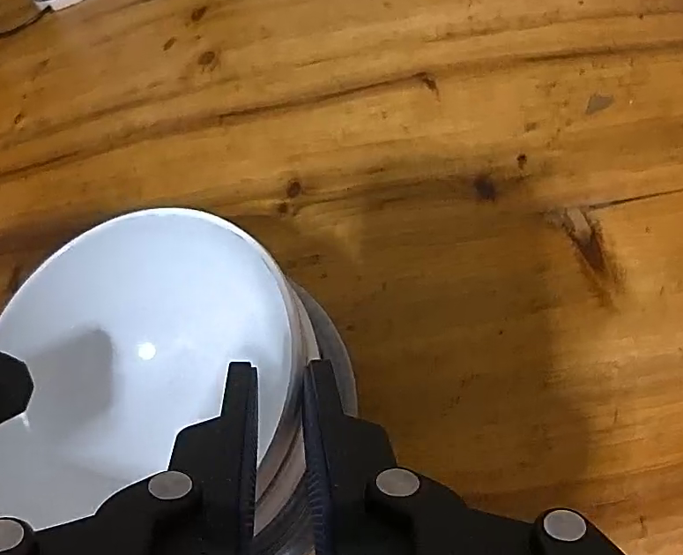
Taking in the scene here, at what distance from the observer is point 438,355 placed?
0.20 meters

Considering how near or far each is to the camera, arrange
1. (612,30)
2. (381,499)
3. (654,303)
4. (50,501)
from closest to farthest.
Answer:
(381,499), (50,501), (654,303), (612,30)

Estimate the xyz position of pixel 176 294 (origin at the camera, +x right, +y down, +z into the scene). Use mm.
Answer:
(-54, 6, 171)

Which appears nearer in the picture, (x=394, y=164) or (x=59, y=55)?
(x=394, y=164)

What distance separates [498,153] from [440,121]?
0.04 m

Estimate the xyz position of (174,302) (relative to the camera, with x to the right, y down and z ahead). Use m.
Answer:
(-0.054, 0.009, 0.171)

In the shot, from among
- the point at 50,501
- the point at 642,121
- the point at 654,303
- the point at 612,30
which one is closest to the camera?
the point at 50,501

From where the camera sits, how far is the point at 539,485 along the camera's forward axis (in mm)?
168

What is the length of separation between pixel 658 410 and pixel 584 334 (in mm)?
41

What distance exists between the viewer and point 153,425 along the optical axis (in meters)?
0.16

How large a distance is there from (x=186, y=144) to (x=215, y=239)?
151 millimetres

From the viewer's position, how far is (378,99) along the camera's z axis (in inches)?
10.64

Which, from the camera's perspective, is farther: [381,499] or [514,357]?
[514,357]

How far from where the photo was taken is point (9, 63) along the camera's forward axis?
422 millimetres

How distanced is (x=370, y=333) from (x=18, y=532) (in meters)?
0.16

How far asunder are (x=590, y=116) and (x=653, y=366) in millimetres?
123

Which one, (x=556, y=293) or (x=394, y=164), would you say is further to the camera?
(x=394, y=164)

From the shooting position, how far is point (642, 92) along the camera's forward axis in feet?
0.76

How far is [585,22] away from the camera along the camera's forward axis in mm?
263

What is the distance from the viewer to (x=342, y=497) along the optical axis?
81 millimetres

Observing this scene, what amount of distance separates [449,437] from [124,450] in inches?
4.35

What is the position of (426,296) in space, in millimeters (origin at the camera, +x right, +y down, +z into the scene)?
(34, 8, 212)

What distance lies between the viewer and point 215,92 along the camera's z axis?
12.09 inches
